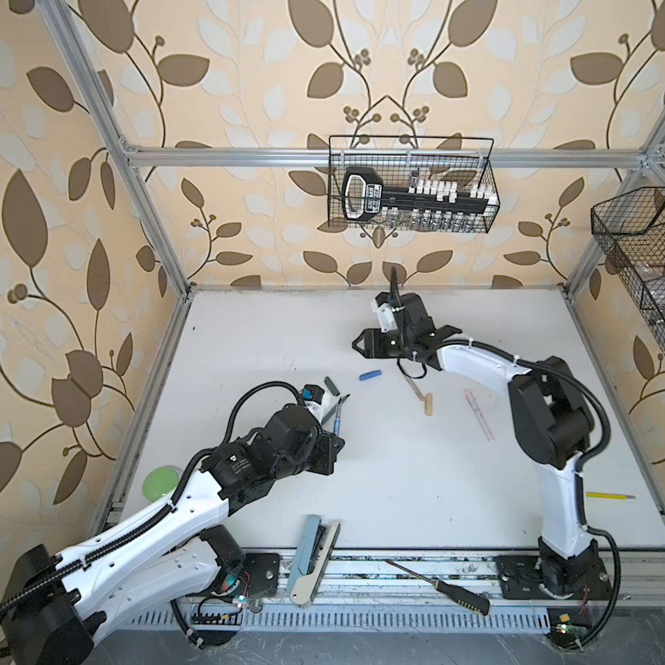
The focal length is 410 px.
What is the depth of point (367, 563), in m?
0.777
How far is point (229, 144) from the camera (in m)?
0.931
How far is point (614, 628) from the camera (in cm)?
69.6
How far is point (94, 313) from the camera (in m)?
0.872
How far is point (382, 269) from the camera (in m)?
1.213
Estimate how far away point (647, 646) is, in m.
0.683
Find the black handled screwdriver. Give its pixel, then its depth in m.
(473, 602), 0.706 m
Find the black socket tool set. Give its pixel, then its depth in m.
(364, 194), 0.848 m
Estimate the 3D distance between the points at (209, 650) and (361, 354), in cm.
59.2
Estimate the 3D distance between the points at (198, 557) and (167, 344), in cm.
67.5
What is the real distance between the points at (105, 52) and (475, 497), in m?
1.157
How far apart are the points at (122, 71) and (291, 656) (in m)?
1.134
